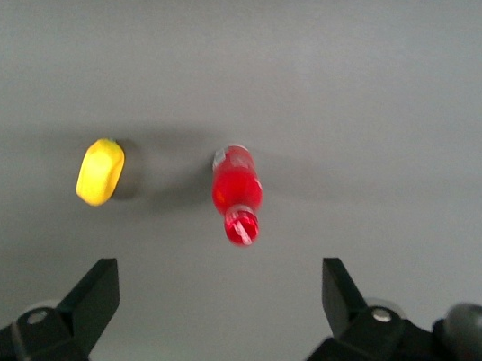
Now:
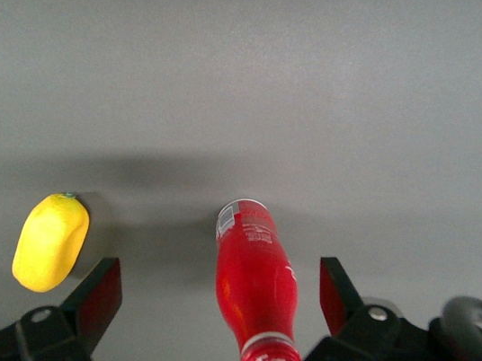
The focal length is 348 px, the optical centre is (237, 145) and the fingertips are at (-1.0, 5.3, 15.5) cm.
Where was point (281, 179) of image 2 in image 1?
[259, 131]
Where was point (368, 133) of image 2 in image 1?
[322, 98]
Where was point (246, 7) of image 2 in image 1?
[232, 6]
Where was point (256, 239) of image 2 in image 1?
[238, 165]
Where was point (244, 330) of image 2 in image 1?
[225, 206]
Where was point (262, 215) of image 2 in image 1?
[243, 153]
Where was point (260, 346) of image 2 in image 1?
[235, 210]
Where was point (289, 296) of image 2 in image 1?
[255, 194]
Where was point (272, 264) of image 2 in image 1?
[247, 177]
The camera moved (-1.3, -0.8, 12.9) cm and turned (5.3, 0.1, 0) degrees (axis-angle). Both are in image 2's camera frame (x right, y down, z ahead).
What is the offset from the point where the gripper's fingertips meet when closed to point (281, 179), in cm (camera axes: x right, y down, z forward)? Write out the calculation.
Match in image 1: (259, 131)
Lens distortion: small
Without the rotation = (259, 131) rotated by (-5.3, -0.1, 0) degrees = (258, 163)
Disparity in x = 258 - 281 = -23 px
Pixels from centre = 258 - 237 = 21 px
Depth = (focal length × move right - pixels from centre × move ahead) / disparity = (348 × (-1.3) - 21 × 12.9) / (-23) = (-452.4 - 270.9) / (-23) = -723.3 / (-23) = 31.4 cm
Right of the camera = (x - centre x) × depth / focal length = (281 - 237) × 31.4 / 348 = 4.0 cm
Down from the camera = (y - centre y) × depth / focal length = (179 - 145) × 31.4 / 348 = 3.1 cm
Offset = (right, down, depth) - fingertips = (4.0, 3.1, 31.4) - (-1.0, 5.3, 15.5) = (5.0, -2.2, 15.9) cm
Between the fingers? no
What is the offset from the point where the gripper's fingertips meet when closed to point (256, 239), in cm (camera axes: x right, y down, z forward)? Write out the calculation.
Match in image 1: (238, 165)
Lens distortion: small
Without the rotation = (238, 165) rotated by (-5.3, -0.1, 0) degrees = (237, 198)
Disparity in y = 198 - 239 = -41 px
Pixels from centre = 198 - 145 = 53 px
Depth = (focal length × move down - pixels from centre × move ahead) / disparity = (348 × (-0.8) - 53 × 12.9) / (-41) = (-278.4 - 683.7) / (-41) = -962.1 / (-41) = 23.5 cm
Right of the camera = (x - centre x) × depth / focal length = (256 - 237) × 23.5 / 348 = 1.3 cm
Down from the camera = (y - centre y) × depth / focal length = (239 - 145) × 23.5 / 348 = 6.3 cm
Offset = (right, down, depth) - fingertips = (1.3, 6.3, 23.5) - (-1.0, 5.3, 15.5) = (2.3, 1.0, 8.0) cm
Between the fingers? no
